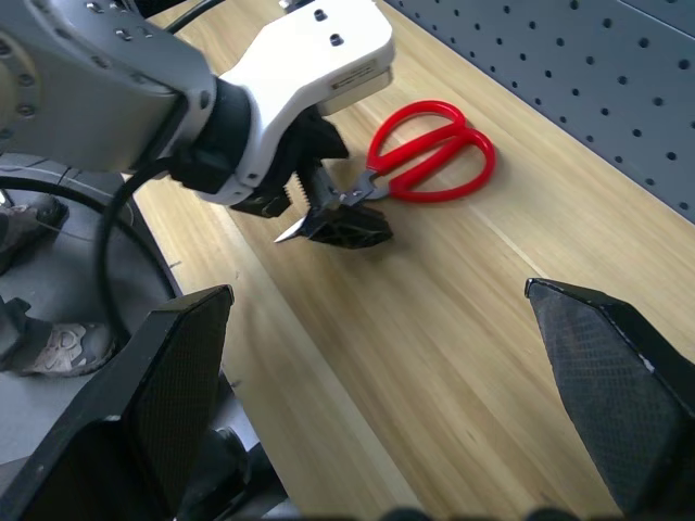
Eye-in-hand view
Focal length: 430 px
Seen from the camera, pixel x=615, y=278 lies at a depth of 25.3 centimetres.
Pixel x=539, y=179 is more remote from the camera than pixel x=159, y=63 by 13.3 centimetres.
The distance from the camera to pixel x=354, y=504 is 22.3 centimetres.
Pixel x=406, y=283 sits 27.0 centimetres from the camera.
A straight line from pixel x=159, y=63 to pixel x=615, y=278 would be 26.3 centimetres long.
